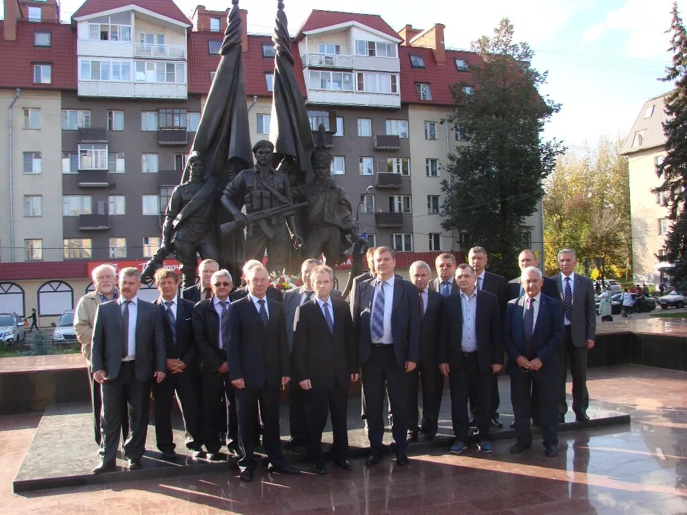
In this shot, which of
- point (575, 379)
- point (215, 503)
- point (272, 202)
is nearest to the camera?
point (215, 503)

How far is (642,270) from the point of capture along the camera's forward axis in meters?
51.6

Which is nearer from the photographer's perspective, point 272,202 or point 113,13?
point 272,202

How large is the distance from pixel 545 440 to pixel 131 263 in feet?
104

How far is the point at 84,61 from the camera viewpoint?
35.3 meters

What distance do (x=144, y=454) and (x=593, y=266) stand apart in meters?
56.0

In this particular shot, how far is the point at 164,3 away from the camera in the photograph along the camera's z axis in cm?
3800

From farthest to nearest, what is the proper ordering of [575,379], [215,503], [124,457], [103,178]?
[103,178] → [575,379] → [124,457] → [215,503]

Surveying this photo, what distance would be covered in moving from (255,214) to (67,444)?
158 inches

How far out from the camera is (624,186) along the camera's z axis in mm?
57812

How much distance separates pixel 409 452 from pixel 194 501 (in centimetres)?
223

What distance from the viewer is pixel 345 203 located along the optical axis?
10.1 meters

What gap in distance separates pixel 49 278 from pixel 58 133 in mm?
8138

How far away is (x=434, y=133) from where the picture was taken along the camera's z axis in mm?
41875

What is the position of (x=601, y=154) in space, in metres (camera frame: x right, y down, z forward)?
(24.24, -9.68, 59.81)

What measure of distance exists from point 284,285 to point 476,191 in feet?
94.6

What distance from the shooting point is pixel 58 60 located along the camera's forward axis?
3578 cm

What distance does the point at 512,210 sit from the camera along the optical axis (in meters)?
36.7

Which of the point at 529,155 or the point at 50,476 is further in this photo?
the point at 529,155

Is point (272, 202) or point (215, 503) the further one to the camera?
point (272, 202)

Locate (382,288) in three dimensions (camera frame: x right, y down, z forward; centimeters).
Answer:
(37, 30, 617)

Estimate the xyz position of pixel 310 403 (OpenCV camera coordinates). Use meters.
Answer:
(-0.30, 1.36, 5.93)

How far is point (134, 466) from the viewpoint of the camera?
5719 mm
